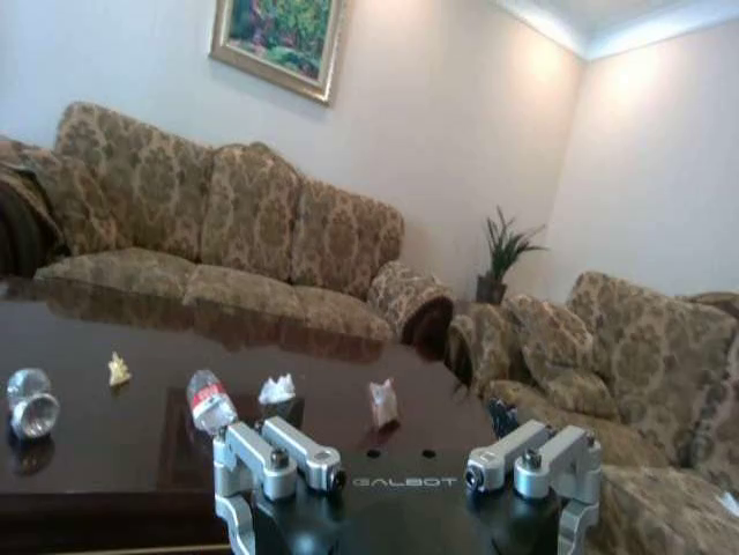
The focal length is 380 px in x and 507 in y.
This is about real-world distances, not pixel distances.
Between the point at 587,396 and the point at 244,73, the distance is 2.46 metres.
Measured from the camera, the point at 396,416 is 1.01 metres away.
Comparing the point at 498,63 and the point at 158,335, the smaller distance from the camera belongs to the point at 158,335.
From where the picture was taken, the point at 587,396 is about 1.72 metres away.
